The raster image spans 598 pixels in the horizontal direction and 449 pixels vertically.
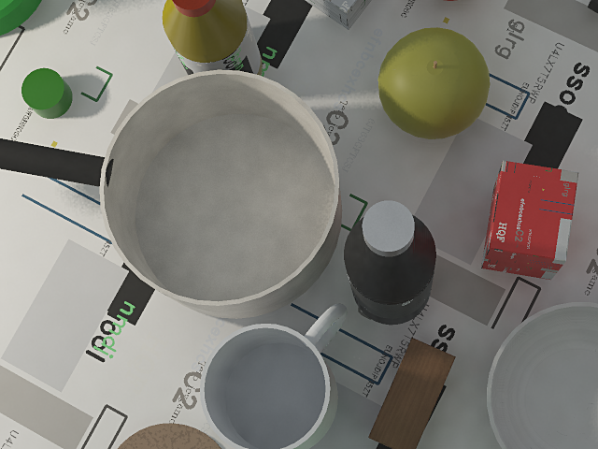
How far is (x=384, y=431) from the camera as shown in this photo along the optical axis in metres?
0.850

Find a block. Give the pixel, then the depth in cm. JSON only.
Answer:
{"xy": [412, 396], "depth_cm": 85.4}

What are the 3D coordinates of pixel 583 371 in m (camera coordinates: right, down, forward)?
(0.210, 0.109, 0.882)

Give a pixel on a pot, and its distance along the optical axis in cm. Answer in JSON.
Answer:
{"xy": [212, 192], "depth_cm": 93.3}

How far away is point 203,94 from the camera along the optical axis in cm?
89.2

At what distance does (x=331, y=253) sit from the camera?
2.961ft

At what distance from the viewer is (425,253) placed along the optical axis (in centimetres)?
75.4

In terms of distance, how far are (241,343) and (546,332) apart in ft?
0.737

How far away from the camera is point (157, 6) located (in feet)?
3.189

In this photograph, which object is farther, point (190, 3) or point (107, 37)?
point (107, 37)

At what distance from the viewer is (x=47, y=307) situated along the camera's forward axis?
3.051 feet

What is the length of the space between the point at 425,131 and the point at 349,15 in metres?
0.118

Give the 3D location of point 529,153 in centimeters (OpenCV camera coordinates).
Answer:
(17.8, -5.4, 92.2)

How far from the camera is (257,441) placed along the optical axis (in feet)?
2.926

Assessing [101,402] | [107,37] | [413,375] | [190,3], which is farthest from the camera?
[107,37]

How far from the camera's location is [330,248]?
88.2 cm

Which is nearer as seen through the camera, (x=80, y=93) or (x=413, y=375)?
(x=413, y=375)

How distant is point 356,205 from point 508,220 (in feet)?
0.463

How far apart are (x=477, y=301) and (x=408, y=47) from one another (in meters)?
0.198
